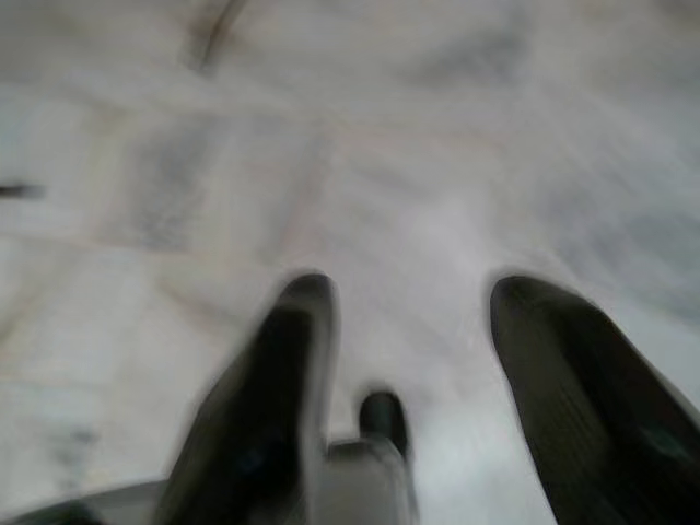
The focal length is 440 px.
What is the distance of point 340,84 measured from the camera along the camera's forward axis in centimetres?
79.4

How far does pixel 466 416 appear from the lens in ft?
1.950

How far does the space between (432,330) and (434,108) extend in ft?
1.290

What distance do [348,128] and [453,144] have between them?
18.5 cm

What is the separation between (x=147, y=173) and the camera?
0.803 metres

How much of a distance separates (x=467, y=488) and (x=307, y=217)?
0.465 metres

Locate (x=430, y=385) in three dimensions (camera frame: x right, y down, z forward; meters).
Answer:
(0.114, 0.179, 0.613)

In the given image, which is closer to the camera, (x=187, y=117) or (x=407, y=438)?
(x=407, y=438)

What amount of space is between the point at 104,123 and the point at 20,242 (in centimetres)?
27.5

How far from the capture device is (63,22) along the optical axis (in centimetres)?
87.8

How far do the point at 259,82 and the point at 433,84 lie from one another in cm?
31.5

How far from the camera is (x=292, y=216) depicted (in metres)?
0.747

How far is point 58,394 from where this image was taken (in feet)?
2.514

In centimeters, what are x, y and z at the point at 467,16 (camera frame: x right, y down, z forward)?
(21.5, -43.6, 79.3)

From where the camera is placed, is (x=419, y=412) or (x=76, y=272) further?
(x=76, y=272)

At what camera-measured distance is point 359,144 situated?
2.528ft

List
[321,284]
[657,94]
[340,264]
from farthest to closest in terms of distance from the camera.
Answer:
[657,94]
[340,264]
[321,284]

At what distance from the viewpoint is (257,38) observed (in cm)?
81.9

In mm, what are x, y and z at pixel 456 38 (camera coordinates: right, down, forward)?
(194, -394, 788)

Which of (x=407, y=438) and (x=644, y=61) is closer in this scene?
(x=407, y=438)

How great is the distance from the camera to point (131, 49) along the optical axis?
0.843m

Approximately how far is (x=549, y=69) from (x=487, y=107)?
0.143 metres

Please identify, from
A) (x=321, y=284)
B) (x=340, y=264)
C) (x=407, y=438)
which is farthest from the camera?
(x=340, y=264)
